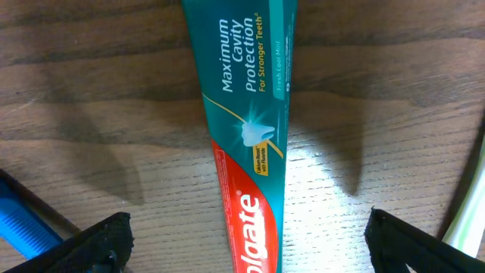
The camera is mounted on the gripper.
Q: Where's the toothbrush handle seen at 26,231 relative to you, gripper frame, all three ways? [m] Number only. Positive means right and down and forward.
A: -0.086, 0.004, 0.000
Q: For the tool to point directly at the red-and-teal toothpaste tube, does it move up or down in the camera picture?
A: up
